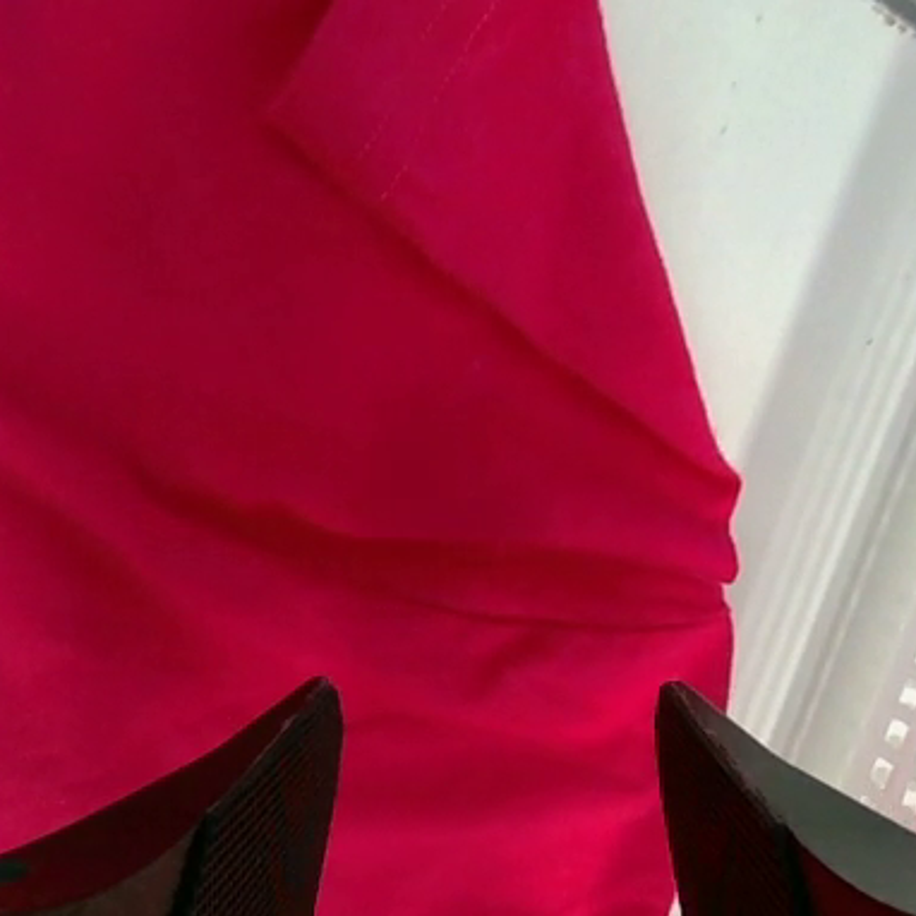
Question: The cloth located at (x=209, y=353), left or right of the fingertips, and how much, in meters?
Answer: left 0.050 m

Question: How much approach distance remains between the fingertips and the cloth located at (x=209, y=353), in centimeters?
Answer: 5.3 cm

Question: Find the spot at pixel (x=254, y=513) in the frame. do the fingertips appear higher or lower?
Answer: lower

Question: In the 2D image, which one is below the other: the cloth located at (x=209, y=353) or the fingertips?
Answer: the fingertips

